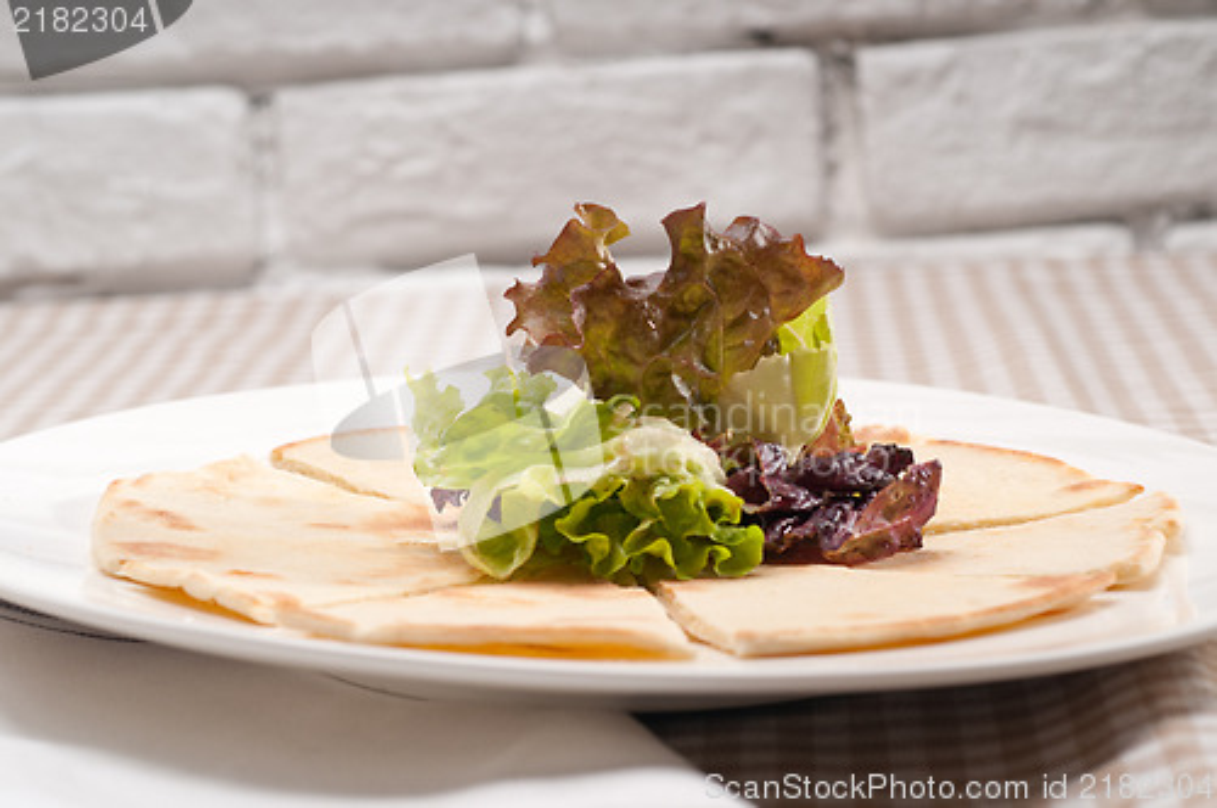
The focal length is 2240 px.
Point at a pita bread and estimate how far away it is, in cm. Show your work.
Pixel: (862, 604)
Edge pixels: (673, 614), (1111, 580)
Apparent size = √((1111 - 673)² + (614 - 580)²) = 439 px
Actual size ≈ 9.1 cm
Distance = focal length · actual size / apparent size = 2240 · 9.1 / 439 = 46.4 cm
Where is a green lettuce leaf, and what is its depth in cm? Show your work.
Pixel: (578, 485)
Edge pixels: (414, 429), (763, 543)
Apparent size = √((763 - 414)² + (543 - 429)²) = 367 px
Actual size ≈ 8.2 cm
Distance = focal length · actual size / apparent size = 2240 · 8.2 / 367 = 50.0 cm
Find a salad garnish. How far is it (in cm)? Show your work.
Pixel: (665, 419)
Edge pixels: (417, 414), (938, 468)
Apparent size = √((938 - 417)² + (468 - 414)²) = 524 px
Actual size ≈ 12.3 cm
Distance = focal length · actual size / apparent size = 2240 · 12.3 / 524 = 52.6 cm
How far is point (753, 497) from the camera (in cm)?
51.8
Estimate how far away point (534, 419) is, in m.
0.511
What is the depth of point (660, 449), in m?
0.506
